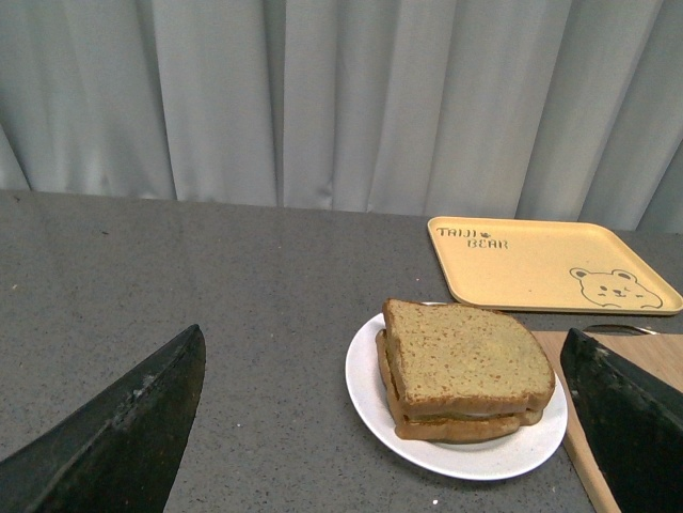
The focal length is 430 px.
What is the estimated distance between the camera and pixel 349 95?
62.8cm

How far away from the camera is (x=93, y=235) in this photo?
2.052 feet

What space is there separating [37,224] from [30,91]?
0.203 m

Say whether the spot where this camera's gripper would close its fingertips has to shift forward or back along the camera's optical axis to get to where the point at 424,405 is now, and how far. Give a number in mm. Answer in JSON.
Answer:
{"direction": "forward", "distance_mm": 226}

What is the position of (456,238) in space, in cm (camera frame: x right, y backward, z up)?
(18.2, -67.5, 3.8)

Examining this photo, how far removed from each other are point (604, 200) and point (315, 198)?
1.631 ft

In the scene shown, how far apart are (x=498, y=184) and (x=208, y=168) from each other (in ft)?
1.558

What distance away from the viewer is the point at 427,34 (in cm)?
56.9

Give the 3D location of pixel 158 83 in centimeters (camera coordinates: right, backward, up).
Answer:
(-27.4, -63.6, 26.9)

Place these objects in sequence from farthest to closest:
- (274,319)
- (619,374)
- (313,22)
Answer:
(313,22) > (274,319) > (619,374)

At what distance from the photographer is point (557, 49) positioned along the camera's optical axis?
578 millimetres

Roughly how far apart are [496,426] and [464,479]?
5.7 centimetres

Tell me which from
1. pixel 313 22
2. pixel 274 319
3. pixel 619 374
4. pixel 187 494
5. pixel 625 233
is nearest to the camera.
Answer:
pixel 619 374

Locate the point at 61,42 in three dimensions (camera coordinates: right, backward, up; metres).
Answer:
(-0.397, -0.600, 0.313)

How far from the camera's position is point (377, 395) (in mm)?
382

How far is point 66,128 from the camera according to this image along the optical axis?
67.5cm

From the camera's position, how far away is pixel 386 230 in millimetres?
694

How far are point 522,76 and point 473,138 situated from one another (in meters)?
0.105

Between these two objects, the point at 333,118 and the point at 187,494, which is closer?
the point at 187,494

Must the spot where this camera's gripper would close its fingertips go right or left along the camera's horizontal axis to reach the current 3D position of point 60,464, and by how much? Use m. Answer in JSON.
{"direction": "left", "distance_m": 0.050}

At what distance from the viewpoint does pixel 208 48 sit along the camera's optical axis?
59.1cm

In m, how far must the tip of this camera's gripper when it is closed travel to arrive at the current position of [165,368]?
0.048

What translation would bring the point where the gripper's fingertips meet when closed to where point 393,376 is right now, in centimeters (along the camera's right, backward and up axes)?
(3.6, -27.4, -8.2)

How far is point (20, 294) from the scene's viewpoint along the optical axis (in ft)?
1.652

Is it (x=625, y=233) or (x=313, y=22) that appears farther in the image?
(x=625, y=233)

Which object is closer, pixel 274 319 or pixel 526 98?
pixel 274 319

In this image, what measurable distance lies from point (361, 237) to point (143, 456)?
1.976 feet
